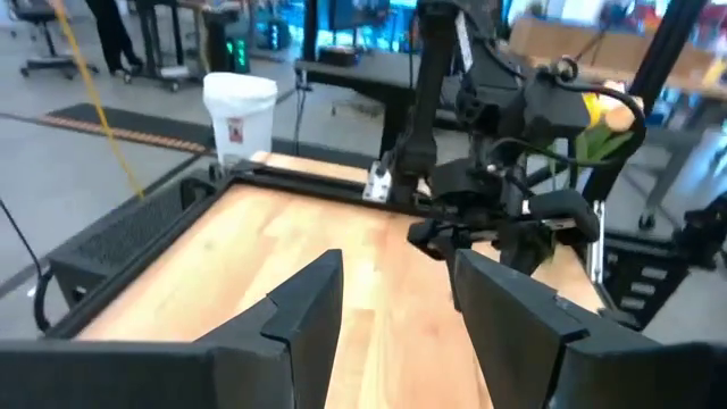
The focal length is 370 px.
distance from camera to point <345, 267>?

0.62 meters

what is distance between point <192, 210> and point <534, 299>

0.70 meters

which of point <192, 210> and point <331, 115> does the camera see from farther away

point <331, 115>

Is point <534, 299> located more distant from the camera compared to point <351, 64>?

no

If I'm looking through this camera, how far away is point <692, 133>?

2.45 meters

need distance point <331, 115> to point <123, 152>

2.05 meters

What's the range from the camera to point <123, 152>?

2.84 meters

